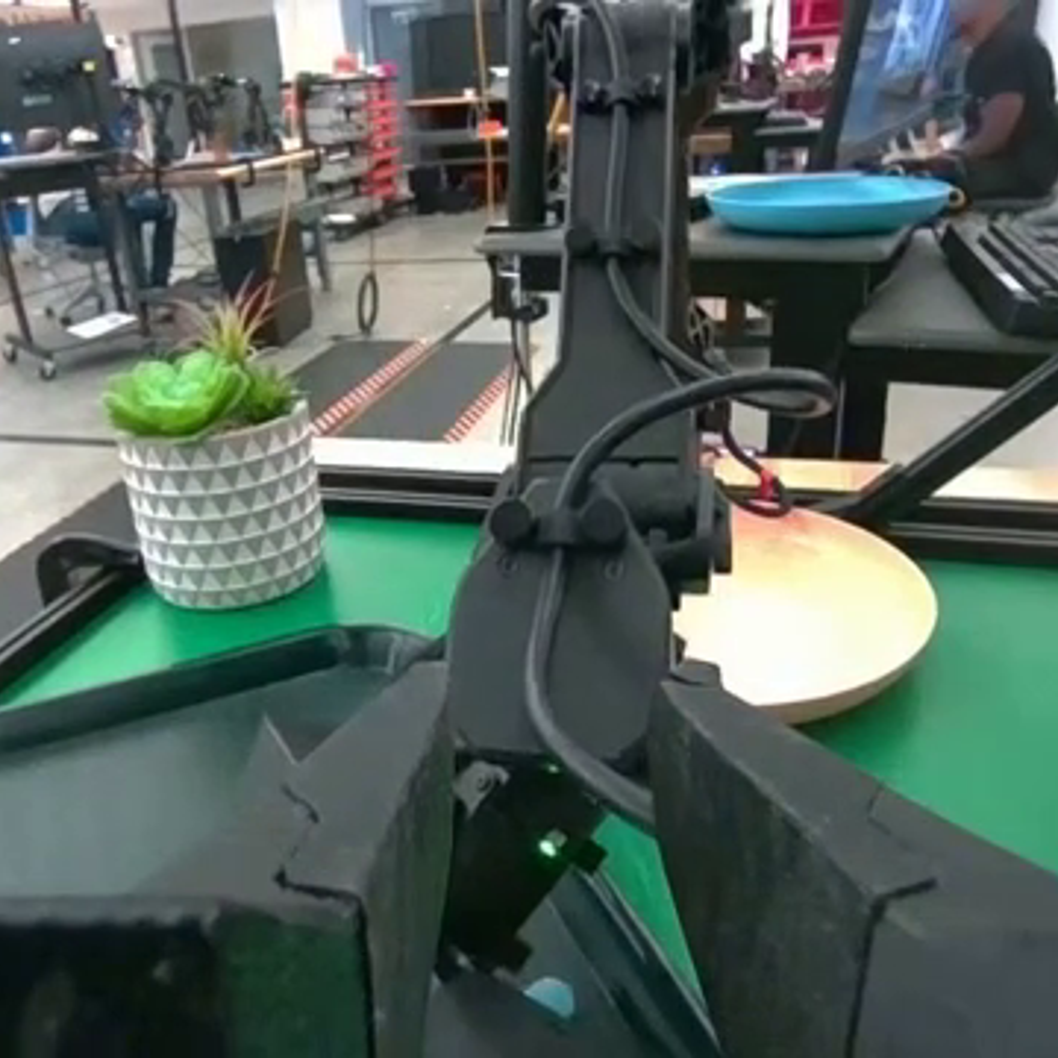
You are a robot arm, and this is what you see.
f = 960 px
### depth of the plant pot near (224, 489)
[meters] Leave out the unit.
0.644

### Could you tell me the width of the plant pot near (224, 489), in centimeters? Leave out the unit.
12.9

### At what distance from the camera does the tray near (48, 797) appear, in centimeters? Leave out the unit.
51.0

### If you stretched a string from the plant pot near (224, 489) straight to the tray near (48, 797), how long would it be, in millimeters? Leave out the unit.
227

